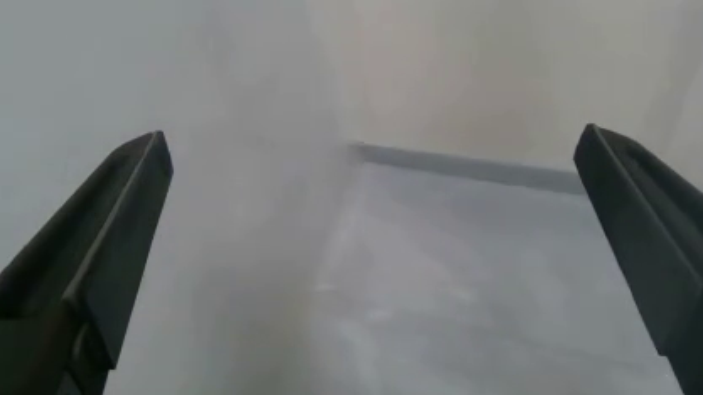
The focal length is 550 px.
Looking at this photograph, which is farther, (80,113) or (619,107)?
(619,107)

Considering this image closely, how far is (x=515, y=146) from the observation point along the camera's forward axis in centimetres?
78.0

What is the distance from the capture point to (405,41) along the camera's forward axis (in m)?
0.693

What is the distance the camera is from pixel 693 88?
61.9cm

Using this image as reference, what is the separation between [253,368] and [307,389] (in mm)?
113

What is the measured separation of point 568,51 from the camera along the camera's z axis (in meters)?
0.632

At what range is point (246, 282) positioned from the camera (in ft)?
2.214

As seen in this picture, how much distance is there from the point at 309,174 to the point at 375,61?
0.604 ft

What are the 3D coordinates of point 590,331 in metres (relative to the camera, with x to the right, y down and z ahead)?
(0.341, 0.191, 0.786)

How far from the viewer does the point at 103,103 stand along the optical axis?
1.376ft

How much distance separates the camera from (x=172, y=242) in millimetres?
528

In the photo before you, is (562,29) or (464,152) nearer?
(562,29)

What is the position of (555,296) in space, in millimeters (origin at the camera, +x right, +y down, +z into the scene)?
(305, 148, 826)

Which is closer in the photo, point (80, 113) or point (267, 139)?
point (80, 113)

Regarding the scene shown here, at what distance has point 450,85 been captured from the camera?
0.727 metres

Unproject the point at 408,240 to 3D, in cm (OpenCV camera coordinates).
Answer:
(9.6, 7.2, 92.2)

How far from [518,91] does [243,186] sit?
0.370m

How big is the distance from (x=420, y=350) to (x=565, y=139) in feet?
1.201

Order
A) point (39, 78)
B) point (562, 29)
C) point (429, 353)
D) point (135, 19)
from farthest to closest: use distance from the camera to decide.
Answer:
point (429, 353), point (562, 29), point (135, 19), point (39, 78)

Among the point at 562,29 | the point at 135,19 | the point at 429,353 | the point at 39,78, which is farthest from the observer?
the point at 429,353

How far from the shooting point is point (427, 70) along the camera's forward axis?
71.8 centimetres

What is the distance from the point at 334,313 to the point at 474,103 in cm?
38.7

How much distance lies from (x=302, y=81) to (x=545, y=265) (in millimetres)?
470
